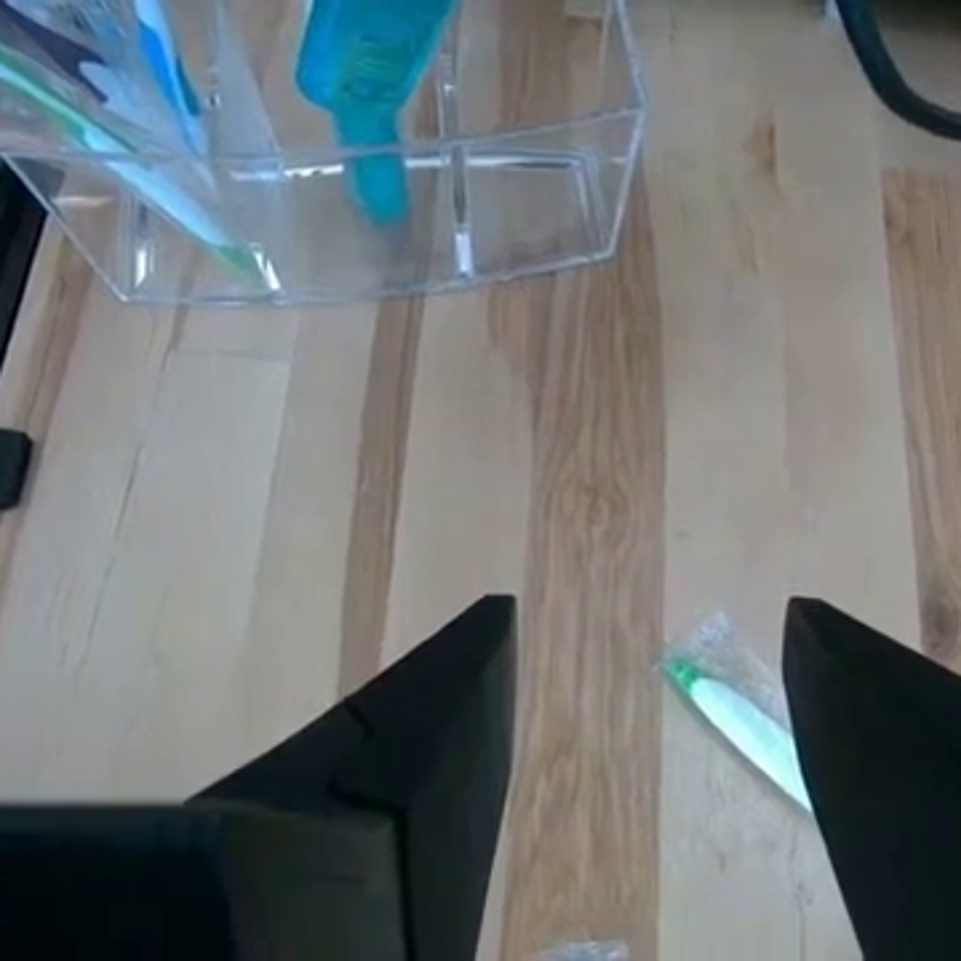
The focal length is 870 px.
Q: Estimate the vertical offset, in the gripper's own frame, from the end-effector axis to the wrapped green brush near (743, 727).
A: Move the gripper 4.3 in down.
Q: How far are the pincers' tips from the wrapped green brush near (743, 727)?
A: 6.8 in away.
